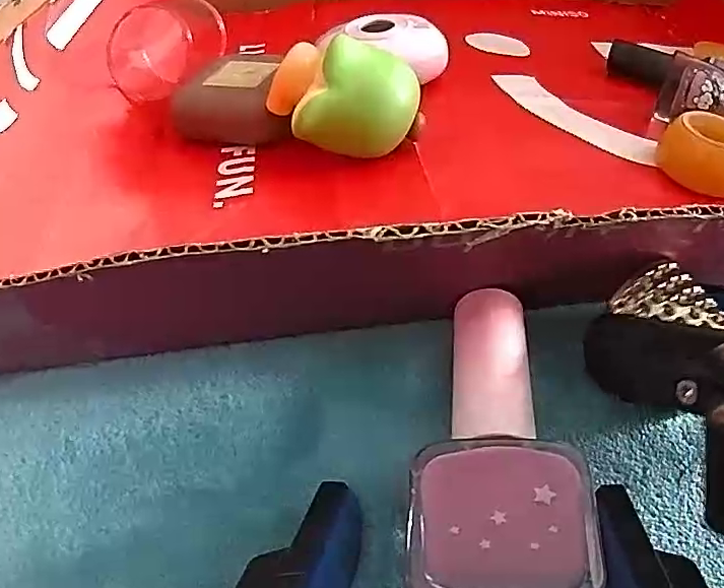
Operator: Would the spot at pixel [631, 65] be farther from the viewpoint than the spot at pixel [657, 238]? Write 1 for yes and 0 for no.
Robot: 1
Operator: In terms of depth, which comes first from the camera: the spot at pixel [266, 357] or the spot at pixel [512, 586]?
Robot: The spot at pixel [512, 586]
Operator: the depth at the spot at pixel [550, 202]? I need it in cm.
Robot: 18.8 cm
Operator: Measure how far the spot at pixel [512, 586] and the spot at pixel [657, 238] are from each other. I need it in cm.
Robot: 8.3 cm
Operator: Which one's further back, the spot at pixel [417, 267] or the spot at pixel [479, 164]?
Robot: The spot at pixel [479, 164]
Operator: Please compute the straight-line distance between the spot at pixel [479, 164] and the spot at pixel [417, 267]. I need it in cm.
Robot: 8.6 cm
